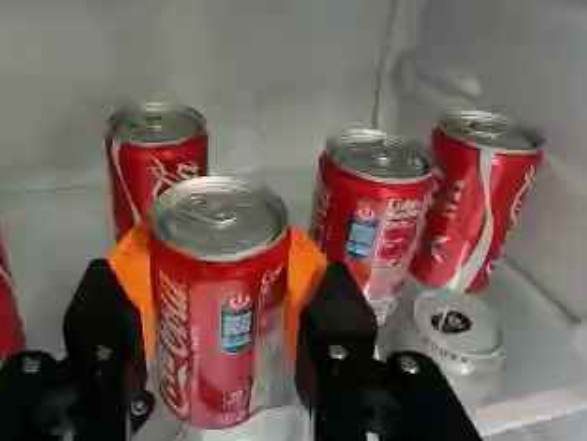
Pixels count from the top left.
(1) Please determine how far apart the smooth metal drink can @ (222, 357) and the surface at (529, 8) are. Answer in cm. No need to be exact.
Solution: They're about 27 centimeters apart.
(2) The smooth metal drink can @ (222, 357) or the surface at (424, 126): which one is nearer the camera?
Solution: The smooth metal drink can @ (222, 357).
(3) Check: the surface at (23, 254) nearer than 50 centimeters to camera? True or false?
Solution: True.
